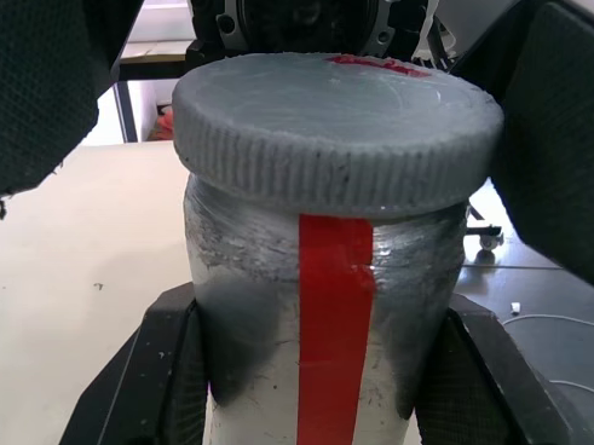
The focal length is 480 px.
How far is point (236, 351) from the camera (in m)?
0.074
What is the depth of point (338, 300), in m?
0.063
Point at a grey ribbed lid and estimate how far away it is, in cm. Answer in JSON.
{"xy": [312, 133], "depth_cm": 5.6}
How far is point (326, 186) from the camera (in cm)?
5.6
